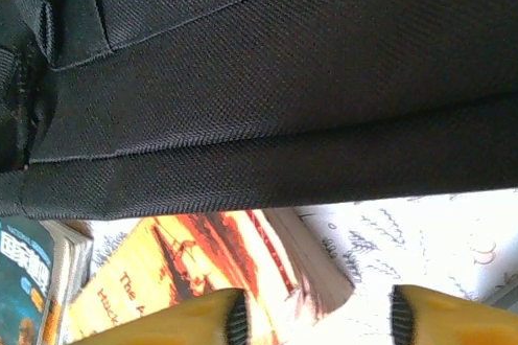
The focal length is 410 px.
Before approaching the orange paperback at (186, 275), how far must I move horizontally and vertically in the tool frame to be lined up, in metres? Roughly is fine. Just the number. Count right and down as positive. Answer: (-0.07, 0.08)
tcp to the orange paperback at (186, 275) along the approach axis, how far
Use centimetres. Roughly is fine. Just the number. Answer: 10
